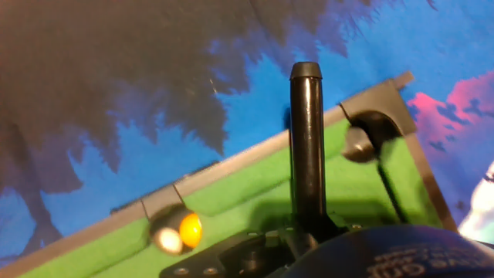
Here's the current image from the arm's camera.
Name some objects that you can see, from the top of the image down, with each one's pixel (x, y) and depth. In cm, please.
- green mini pool table: [249, 190], 23.6 cm
- yellow ball: [190, 228], 24.8 cm
- white ball: [169, 240], 25.0 cm

